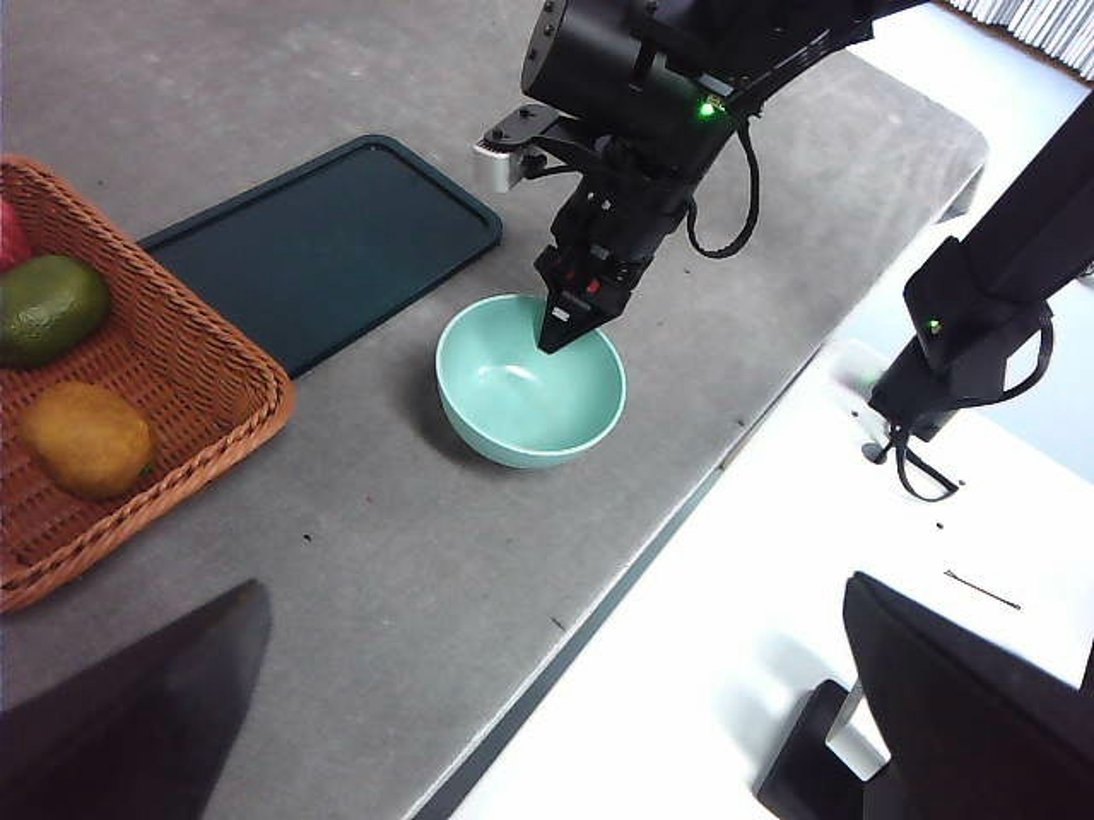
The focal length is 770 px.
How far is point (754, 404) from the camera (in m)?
0.60
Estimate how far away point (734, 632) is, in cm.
48.6
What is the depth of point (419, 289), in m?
0.60
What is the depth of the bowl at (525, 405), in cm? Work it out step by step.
Actual size ≈ 12.4 cm
Opposite edges: (441, 338), (609, 430)
Size in pixels = sqrt((609 - 441)^2 + (430 - 338)^2) = 192 px
Depth = focal length * actual size / size in pixels = 770 * 12.4 / 192 = 49.7 cm
